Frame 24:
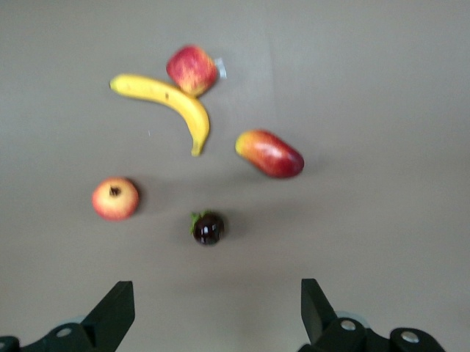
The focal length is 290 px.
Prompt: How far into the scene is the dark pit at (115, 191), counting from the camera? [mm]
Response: 479 mm.

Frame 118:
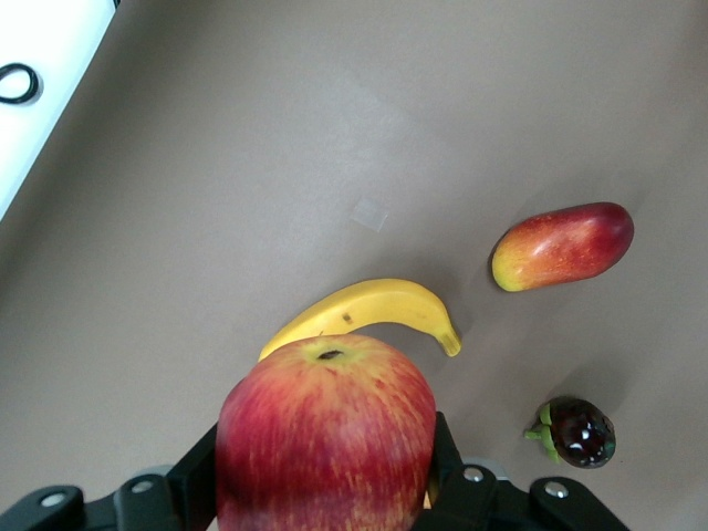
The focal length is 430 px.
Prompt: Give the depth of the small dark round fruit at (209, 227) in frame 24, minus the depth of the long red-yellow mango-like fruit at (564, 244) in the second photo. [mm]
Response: 160 mm.

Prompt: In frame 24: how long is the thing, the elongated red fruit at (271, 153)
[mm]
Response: 118 mm.

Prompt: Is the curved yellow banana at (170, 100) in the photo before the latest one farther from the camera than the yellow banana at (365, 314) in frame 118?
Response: Yes.

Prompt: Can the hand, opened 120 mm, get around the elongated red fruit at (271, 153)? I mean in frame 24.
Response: Yes.

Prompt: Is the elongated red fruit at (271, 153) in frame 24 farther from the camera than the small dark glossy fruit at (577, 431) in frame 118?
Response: Yes.

